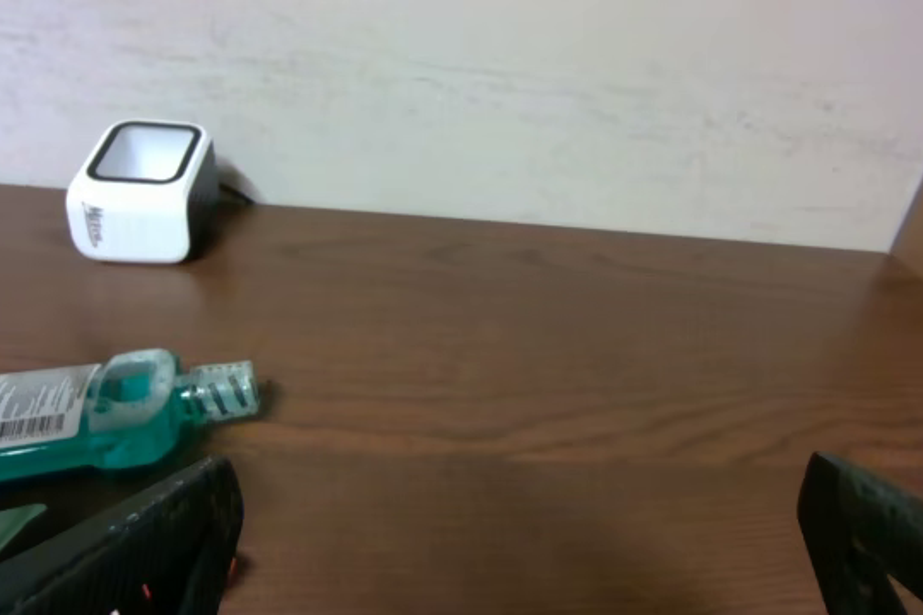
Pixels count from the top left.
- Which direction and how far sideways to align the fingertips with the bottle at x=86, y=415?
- left by 20.4 cm
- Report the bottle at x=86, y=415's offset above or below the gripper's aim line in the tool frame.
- down by 8.5 cm
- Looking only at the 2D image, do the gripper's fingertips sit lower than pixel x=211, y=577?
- no
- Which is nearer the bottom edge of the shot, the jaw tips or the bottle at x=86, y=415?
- the jaw tips
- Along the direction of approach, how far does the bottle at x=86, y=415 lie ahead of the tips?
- 14.3 cm
